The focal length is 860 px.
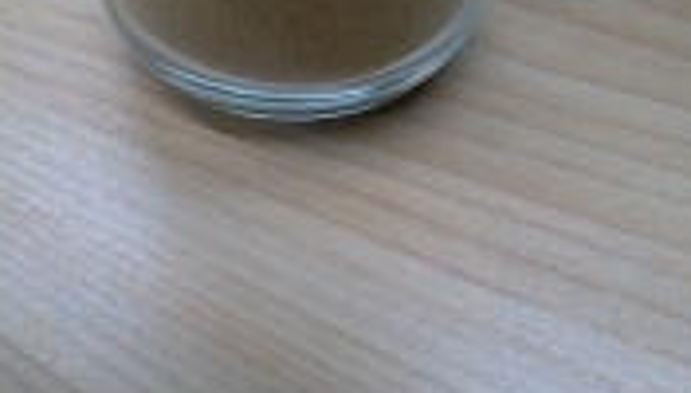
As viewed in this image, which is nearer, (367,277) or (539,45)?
(367,277)

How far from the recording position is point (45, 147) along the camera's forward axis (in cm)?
7.9

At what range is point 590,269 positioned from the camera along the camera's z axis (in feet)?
0.24

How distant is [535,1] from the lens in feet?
0.32

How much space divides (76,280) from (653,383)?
0.05 meters

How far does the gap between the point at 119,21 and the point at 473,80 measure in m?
0.04

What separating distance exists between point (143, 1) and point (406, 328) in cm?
3.5

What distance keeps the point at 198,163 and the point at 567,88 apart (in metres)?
0.04

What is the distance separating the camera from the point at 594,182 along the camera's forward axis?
80mm

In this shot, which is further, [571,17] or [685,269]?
[571,17]

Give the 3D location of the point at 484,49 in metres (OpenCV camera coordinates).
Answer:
(0.014, -0.015, 0.091)

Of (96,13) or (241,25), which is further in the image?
(96,13)

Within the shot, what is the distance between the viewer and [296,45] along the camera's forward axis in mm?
72

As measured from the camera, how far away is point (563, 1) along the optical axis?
0.10 meters

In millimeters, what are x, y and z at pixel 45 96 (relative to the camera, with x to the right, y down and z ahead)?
(-30, -10, 84)

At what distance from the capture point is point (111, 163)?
0.08 meters

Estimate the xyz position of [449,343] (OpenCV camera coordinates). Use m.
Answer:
(0.008, 0.012, 0.068)

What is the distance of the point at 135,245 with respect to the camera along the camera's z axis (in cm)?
7.3

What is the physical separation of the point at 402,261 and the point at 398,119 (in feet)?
0.06

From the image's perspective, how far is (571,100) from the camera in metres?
0.09

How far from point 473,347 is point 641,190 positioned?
2.4cm
